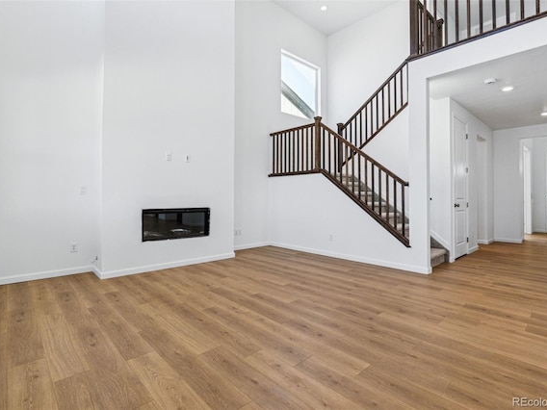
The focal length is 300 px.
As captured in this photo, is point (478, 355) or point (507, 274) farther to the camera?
point (507, 274)

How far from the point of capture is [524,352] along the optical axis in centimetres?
195

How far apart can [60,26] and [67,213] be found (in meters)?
2.38

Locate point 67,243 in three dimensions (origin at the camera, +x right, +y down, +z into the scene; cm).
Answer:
(-269, 51, 382)

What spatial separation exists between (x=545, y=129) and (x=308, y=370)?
752 centimetres

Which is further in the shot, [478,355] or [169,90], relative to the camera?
[169,90]

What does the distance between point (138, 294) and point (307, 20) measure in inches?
274

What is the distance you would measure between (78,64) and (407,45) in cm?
608

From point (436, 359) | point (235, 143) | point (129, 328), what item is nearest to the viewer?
point (436, 359)

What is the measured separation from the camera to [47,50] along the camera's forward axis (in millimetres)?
3646

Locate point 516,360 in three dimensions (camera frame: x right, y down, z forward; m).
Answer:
(1.48, 0.95, 1.85)

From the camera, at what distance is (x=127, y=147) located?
386cm

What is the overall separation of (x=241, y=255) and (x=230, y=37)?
3684mm

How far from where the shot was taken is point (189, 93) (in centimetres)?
445

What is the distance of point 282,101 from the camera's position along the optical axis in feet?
22.1

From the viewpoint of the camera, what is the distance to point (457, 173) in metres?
4.96

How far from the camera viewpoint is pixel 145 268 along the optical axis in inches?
157

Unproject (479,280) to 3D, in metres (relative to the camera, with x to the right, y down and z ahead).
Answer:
(2.49, 0.92, 3.67)

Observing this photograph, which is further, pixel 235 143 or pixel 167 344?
pixel 235 143

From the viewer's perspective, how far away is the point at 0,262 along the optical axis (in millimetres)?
3372

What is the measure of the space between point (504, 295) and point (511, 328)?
949 millimetres

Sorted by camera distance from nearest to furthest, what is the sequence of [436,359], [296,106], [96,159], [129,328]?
[436,359]
[129,328]
[96,159]
[296,106]

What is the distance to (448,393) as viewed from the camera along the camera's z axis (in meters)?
1.53
